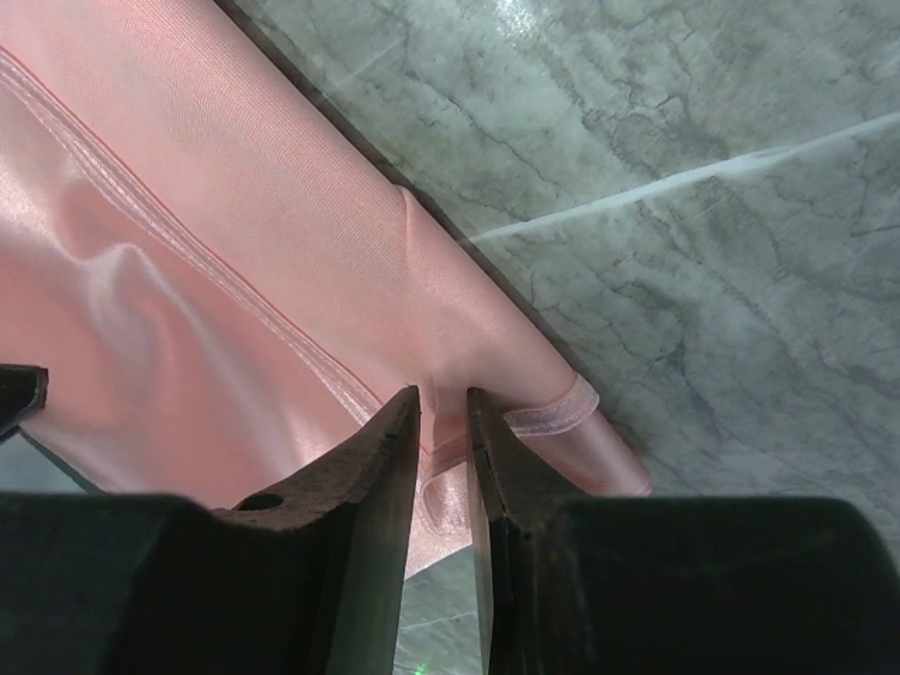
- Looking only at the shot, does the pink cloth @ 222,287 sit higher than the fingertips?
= yes
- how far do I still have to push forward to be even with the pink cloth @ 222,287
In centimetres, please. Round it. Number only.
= 4
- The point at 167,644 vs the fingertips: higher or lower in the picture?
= lower
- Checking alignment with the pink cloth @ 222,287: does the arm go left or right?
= left
